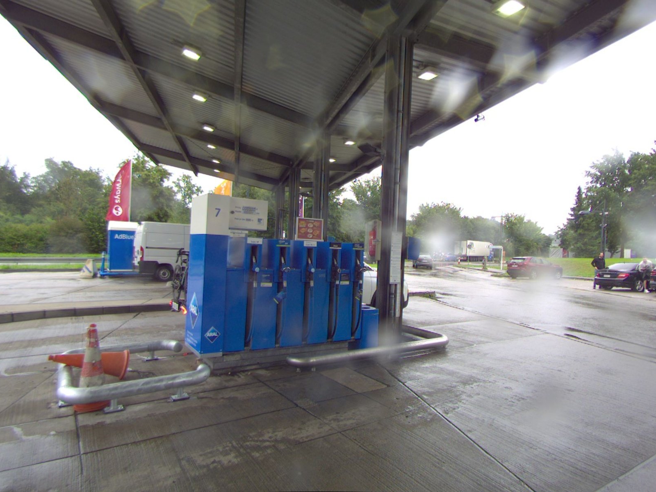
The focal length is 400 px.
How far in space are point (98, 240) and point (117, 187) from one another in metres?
16.1

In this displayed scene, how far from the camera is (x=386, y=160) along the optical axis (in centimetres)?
648

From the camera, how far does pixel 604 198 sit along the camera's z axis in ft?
159

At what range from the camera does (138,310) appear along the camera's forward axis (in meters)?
8.72

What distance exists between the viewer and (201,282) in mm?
4541

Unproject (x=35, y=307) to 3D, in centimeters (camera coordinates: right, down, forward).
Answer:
(-574, 116, 783)

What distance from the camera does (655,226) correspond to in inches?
2012

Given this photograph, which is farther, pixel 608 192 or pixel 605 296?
pixel 608 192

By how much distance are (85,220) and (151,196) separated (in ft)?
21.2

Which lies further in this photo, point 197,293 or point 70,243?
point 70,243

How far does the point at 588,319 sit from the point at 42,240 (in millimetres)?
43512

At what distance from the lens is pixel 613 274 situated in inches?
797

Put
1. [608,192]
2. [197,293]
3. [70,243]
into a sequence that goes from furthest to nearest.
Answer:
[608,192]
[70,243]
[197,293]

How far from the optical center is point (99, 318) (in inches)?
306

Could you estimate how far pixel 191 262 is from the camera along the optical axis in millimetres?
4811

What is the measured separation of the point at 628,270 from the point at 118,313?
73.1ft

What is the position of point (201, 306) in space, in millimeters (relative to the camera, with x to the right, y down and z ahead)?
(-1433, 660, 4524)

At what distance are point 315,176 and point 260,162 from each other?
8.66m

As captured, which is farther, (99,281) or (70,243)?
(70,243)

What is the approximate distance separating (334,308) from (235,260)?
152 cm

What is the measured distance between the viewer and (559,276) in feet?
97.8

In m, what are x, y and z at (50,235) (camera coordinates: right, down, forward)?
(-25.63, -0.92, 36.93)

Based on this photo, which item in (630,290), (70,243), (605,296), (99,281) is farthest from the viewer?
(70,243)
